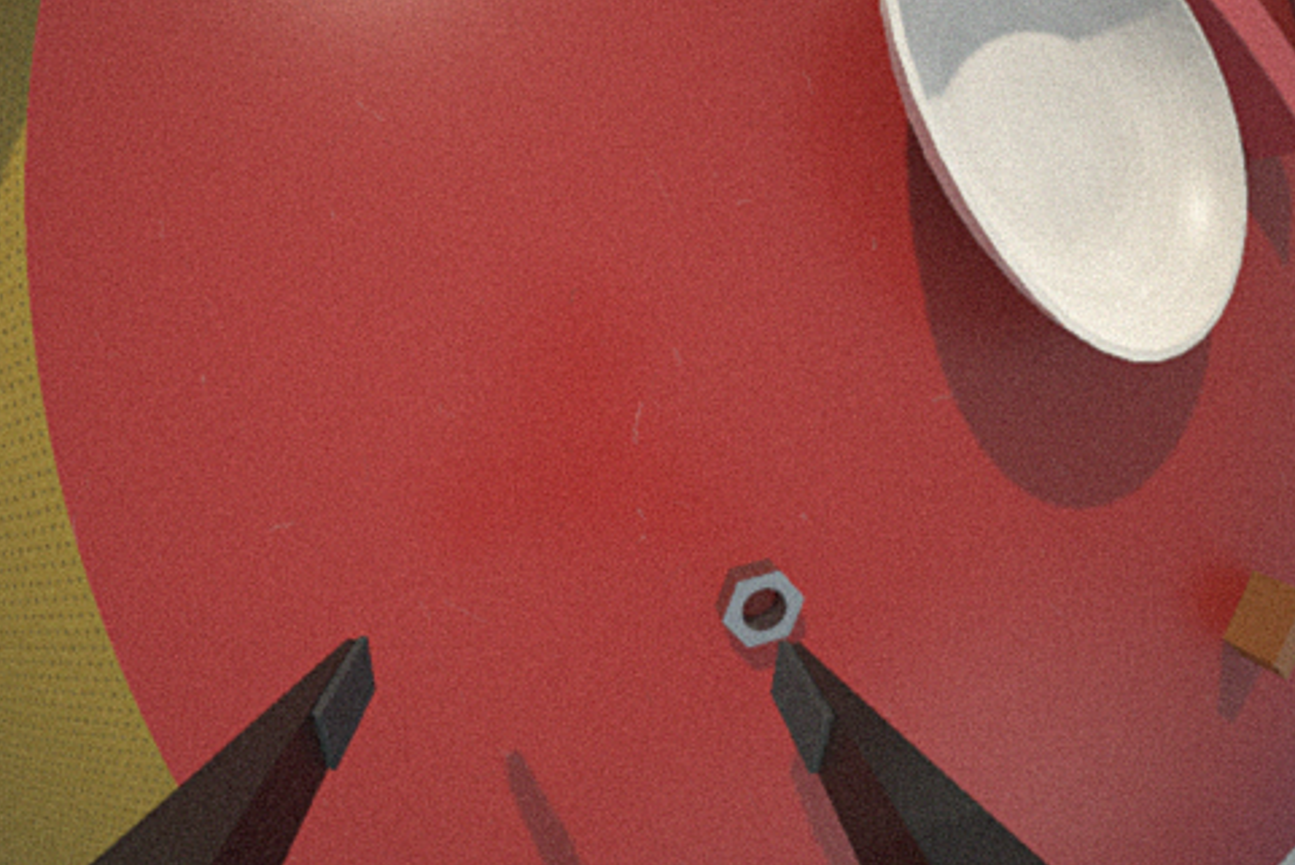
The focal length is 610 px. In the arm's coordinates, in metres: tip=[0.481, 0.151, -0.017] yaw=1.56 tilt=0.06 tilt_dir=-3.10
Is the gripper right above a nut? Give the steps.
Nut: at (771, 615)
Where the gripper would land: (574, 592)
Gap right in the picture ≈ 0.052 m
Gap up in the picture ≈ -0.006 m
Picture right, in the arm's axes = (cos(yaw), sin(yaw)) = (cos(1.56), sin(1.56)) = (0.011, 1.000)
Picture up, in the arm's axes = (-sin(yaw), cos(yaw)) = (-1.000, 0.011)
Move = gap right × picture right + gap up × picture up = 0.052 × (0.011, 1.000) + (-0.006) × (-1.000, 0.011) = (0.007, 0.052) m
Target = tip + move = (0.481, 0.151) + (0.007, 0.052) = (0.488, 0.203) m
Length of the move = √(0.007² + 0.052²) = 0.052 m
Lined up (within 0.02 m)? 0.052 ≥ 0.02, so no
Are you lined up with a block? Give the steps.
Block: at (1242, 615)
Where the gripper would land: (574, 592)
Gap right in the picture ≈ 0.318 m
Gap up in the picture ≈ -0.048 m
Picture right, in the arm's axes = (cos(yaw), sin(yaw)) = (cos(1.56), sin(1.56)) = (0.011, 1.000)
Picture up, in the arm's axes = (-sin(yaw), cos(yaw)) = (-1.000, 0.011)
Move = gap right × picture right + gap up × picture up = 0.318 × (0.011, 1.000) + (-0.048) × (-1.000, 0.011) = (0.051, 0.317) m
Target = tip + move = (0.481, 0.151) + (0.051, 0.317) = (0.532, 0.468) m
Length of the move = √(0.051² + 0.317²) = 0.321 m
Lined up (within 0.02 m)? 0.321 ≥ 0.02, so no
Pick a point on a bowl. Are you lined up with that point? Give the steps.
Bowl: at (1064, 103)
Where the gripper would land: (574, 592)
Gap right in the picture ≈ 0.156 m
Gap up in the picture ≈ 0.149 m
Picture right, in the arm's axes = (cos(yaw), sin(yaw)) = (cos(1.56), sin(1.56)) = (0.011, 1.000)
Picture up, in the arm's axes = (-sin(yaw), cos(yaw)) = (-1.000, 0.011)
Move = gap right × picture right + gap up × picture up = 0.156 × (0.011, 1.000) + 0.149 × (-1.000, 0.011) = (-0.147, 0.158) m
Target = tip + move = (0.481, 0.151) + (-0.147, 0.158) = (0.334, 0.309) m
Length of the move = √((-0.147)² + 0.158²) = 0.216 m
Lined up (within 0.02 m)? 0.216 ≥ 0.02, so no
